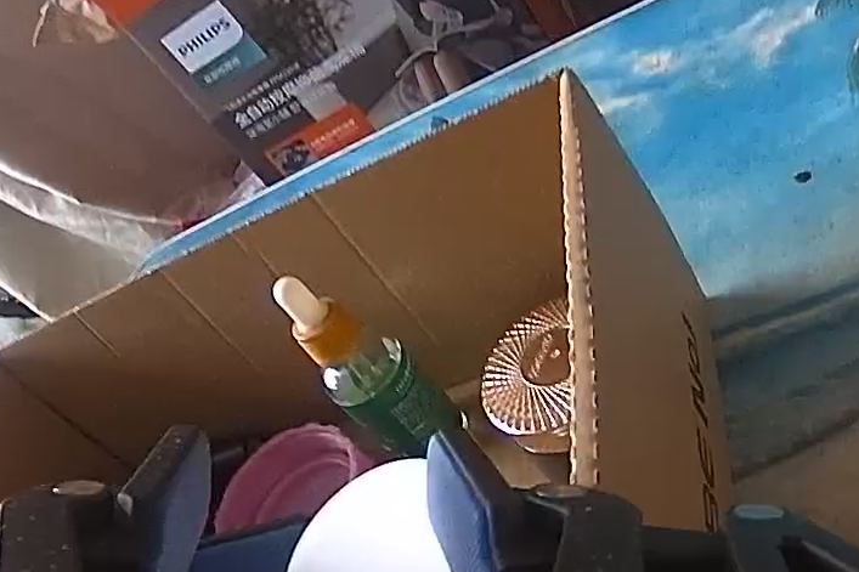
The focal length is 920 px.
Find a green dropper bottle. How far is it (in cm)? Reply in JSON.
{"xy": [372, 373], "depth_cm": 33.2}
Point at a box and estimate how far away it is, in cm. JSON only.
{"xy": [520, 203], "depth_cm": 31.3}
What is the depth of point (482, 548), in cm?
10.0
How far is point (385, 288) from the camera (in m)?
0.352
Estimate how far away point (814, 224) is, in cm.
31.4
